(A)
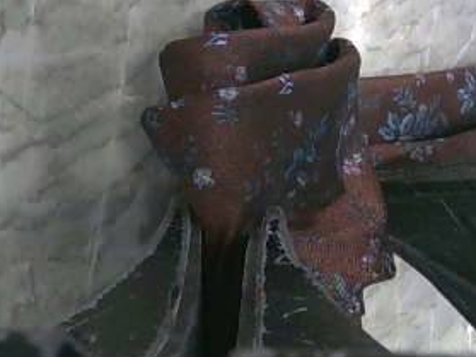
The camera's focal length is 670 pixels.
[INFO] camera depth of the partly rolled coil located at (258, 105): 12.7 centimeters
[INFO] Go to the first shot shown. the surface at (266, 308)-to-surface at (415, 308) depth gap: 14.6 centimeters
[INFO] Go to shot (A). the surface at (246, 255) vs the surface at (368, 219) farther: The surface at (368, 219)
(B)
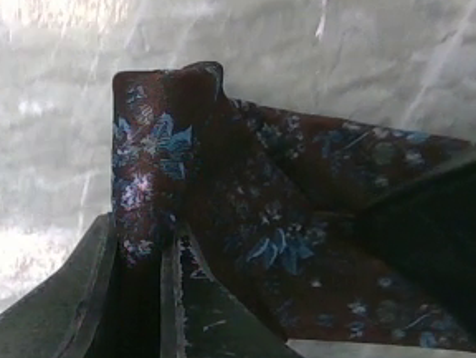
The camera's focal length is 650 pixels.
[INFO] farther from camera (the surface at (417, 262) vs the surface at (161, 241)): The surface at (417, 262)
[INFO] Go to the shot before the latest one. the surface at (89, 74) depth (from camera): 15.7 centimeters
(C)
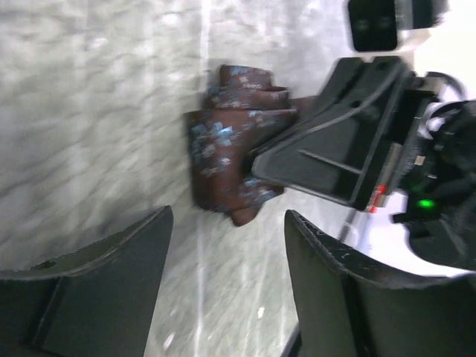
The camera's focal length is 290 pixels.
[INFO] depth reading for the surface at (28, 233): 10.1 centimeters
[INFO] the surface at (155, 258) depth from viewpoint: 12.4 centimeters
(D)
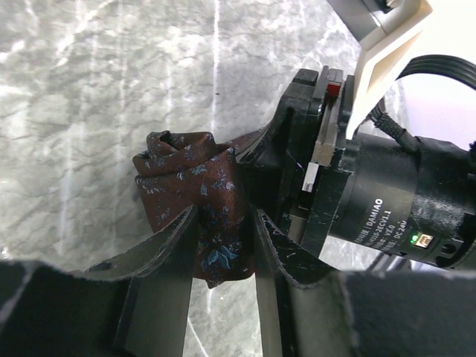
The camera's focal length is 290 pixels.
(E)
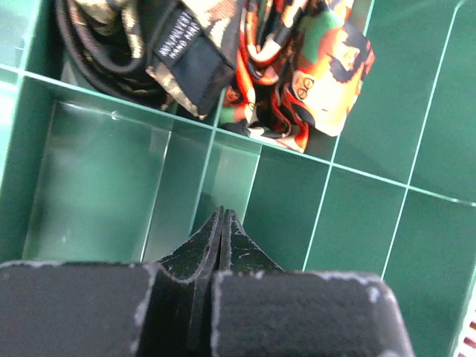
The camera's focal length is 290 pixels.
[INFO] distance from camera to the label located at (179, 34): 11.1 centimeters
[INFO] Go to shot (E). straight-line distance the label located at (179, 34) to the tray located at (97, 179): 11.8 centimeters
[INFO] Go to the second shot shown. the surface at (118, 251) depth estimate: 12.0 centimeters
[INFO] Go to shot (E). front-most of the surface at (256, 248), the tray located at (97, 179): The surface at (256, 248)
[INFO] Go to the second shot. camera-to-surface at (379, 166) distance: 19.6 centimeters
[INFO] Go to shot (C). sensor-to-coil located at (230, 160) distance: 15.5 centimeters
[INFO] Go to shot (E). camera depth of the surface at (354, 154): 19.2 centimeters
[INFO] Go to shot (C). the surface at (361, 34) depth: 22.2 centimeters
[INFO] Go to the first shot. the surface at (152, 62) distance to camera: 16.6 centimeters
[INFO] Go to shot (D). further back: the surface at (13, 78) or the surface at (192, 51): The surface at (192, 51)
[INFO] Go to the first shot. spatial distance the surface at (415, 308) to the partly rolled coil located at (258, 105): 13.5 centimeters
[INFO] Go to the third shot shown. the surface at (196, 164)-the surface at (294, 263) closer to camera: The surface at (294, 263)
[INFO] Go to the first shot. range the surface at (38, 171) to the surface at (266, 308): 8.4 centimeters
